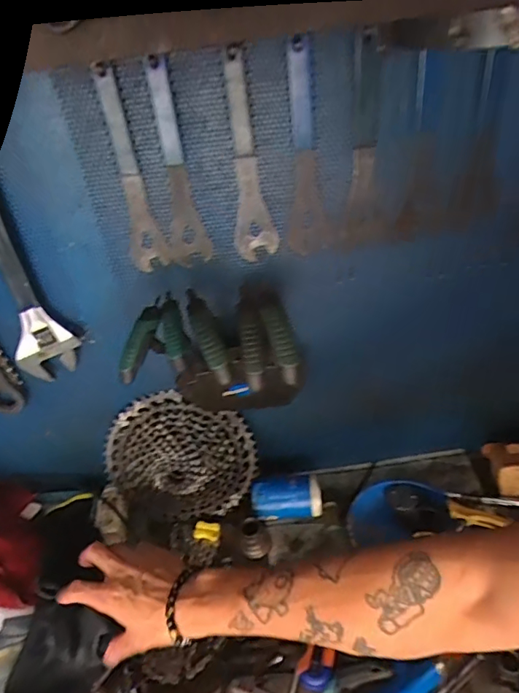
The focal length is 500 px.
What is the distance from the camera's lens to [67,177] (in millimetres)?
461

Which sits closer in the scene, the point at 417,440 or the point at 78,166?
the point at 78,166

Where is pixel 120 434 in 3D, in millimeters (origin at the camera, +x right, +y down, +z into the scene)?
(-177, 112, 632)

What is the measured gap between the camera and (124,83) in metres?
0.41

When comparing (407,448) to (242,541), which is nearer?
(242,541)

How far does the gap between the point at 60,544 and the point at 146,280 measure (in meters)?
0.35

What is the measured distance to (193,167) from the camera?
0.46 m

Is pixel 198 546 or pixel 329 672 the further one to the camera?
pixel 198 546

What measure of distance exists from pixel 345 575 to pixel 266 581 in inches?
3.17

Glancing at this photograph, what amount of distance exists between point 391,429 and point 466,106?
422 mm

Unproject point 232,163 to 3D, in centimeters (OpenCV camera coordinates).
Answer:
(-2.4, -16.8, 45.6)

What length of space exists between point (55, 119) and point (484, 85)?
0.35 meters

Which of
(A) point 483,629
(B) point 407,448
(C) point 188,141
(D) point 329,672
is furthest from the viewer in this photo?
(B) point 407,448

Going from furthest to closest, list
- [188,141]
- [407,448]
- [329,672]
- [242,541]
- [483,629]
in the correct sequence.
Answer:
[407,448] → [242,541] → [329,672] → [188,141] → [483,629]

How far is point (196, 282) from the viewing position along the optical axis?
526 millimetres

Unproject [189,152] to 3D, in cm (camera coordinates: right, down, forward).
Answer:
(-6.3, -17.6, 45.0)

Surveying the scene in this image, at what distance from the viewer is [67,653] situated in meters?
0.53

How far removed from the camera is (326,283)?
1.731ft

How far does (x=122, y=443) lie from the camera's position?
634 mm

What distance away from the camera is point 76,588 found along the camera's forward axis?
0.51 m

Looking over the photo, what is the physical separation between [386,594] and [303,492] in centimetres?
29.3

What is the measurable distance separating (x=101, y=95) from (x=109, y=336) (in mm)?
254

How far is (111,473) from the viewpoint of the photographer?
2.149 feet
